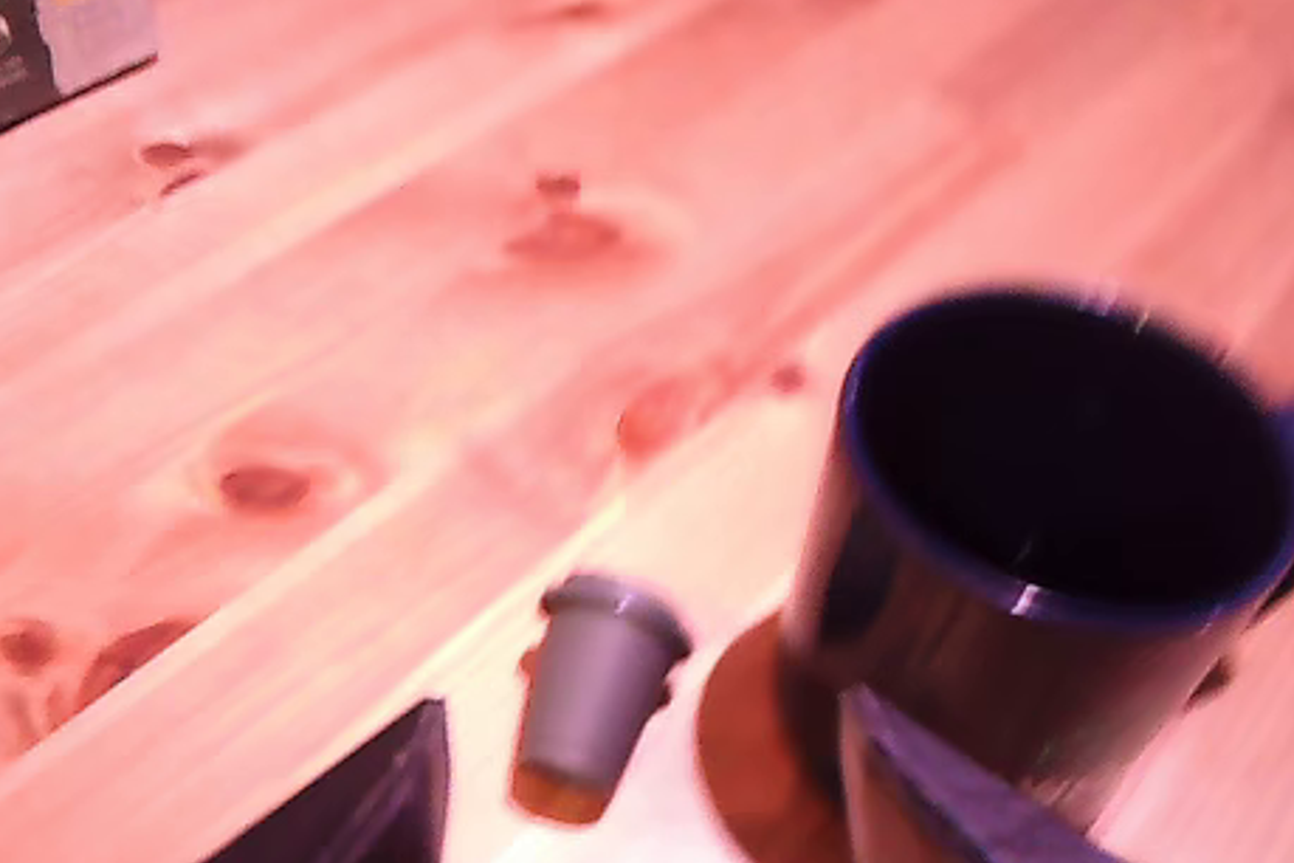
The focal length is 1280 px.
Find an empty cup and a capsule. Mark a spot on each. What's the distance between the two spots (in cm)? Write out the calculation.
Empty cup: pixel (1047, 509), depth ≈ 28.8 cm
Capsule: pixel (596, 689), depth ≈ 27.2 cm
Offset across the image ≈ 10.8 cm
Depth offset = 28.8 − 27.2 = 1.6 cm
Straight-line distance = √(offset across the image² + depth offset²) = √(10.8² + 1.6²) = 10.9 cm
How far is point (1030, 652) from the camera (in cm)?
21.3
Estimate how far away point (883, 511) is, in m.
0.218
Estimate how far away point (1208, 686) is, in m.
0.305
